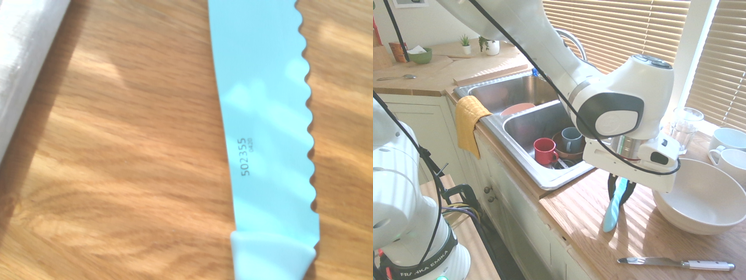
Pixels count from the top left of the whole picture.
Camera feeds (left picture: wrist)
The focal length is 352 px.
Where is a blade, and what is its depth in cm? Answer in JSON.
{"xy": [262, 128], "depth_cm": 14.0}
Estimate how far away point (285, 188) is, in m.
0.140
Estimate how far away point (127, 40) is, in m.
0.146
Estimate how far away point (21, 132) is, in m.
0.147
